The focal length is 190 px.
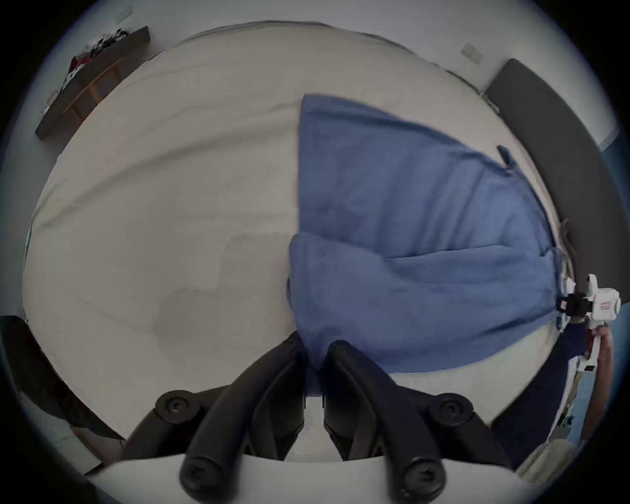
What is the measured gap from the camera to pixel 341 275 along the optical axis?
0.126 metres

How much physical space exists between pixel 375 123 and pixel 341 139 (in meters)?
0.059

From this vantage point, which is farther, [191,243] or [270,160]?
[270,160]

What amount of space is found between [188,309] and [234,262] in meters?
0.047

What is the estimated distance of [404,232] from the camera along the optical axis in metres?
0.145

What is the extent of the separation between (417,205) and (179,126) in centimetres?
27.4

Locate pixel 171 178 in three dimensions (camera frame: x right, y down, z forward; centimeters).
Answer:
(-13.0, -6.7, 12.7)

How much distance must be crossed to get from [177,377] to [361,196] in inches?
7.95

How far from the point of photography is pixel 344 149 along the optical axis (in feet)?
0.522

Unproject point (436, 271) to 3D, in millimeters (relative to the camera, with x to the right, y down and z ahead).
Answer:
(101, 16, 133)

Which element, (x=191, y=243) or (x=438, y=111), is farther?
(x=438, y=111)

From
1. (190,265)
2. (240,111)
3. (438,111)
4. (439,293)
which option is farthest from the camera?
(438,111)

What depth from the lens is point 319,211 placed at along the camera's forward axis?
13.9 cm

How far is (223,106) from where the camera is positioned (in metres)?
0.162

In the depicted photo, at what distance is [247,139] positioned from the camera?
149mm

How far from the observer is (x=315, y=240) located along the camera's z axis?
132 mm

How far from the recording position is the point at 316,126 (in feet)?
0.540

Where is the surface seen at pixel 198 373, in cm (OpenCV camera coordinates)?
(-8.0, 8.2, 9.3)

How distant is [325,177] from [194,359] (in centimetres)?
17.2

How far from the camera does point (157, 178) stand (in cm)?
12.6

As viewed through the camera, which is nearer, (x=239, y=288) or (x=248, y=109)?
(x=239, y=288)

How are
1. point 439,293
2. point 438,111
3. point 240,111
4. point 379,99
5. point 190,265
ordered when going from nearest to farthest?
1. point 190,265
2. point 439,293
3. point 240,111
4. point 379,99
5. point 438,111

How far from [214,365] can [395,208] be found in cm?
18.4
